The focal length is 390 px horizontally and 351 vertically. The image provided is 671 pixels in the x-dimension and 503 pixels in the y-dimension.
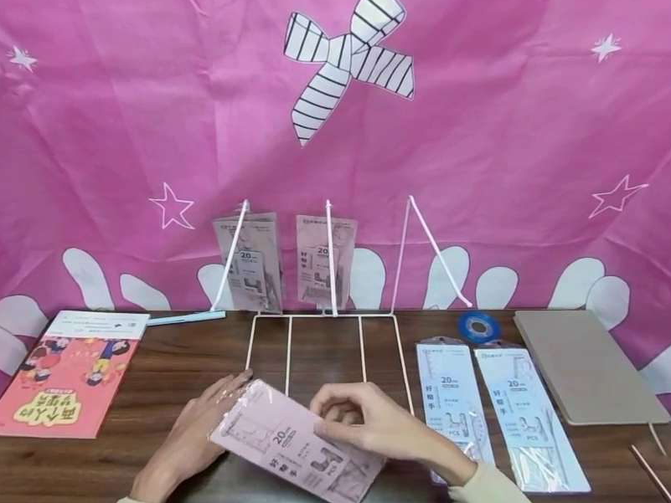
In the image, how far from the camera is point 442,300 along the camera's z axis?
726mm

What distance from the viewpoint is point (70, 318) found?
655 mm

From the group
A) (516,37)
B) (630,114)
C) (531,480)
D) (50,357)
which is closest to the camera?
(516,37)

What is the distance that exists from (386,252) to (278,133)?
29.6cm

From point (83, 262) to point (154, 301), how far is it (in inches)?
6.01

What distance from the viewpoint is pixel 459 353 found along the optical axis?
0.644 metres

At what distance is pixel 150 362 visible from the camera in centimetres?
61.5

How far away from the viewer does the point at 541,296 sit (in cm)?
72.2

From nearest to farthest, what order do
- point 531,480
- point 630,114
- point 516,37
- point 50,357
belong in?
point 516,37 < point 630,114 < point 531,480 < point 50,357

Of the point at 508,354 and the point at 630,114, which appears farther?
the point at 508,354

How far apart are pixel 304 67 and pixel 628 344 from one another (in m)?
0.709

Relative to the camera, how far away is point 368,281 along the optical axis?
2.228 feet

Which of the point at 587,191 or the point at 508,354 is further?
the point at 508,354

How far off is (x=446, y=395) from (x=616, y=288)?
0.341 meters

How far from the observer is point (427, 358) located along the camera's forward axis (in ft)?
2.106

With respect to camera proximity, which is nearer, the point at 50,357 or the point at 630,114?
the point at 630,114

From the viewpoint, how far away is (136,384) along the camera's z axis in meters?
0.582

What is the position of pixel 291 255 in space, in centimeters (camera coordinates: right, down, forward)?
(-7.0, 0.7, 60.2)

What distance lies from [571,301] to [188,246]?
0.666m

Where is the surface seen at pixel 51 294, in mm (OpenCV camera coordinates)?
(-480, 80, 626)

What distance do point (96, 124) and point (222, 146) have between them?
0.494ft

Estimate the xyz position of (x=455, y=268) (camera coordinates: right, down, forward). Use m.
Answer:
(0.202, 0.031, 0.664)

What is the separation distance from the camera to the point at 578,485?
0.511 metres
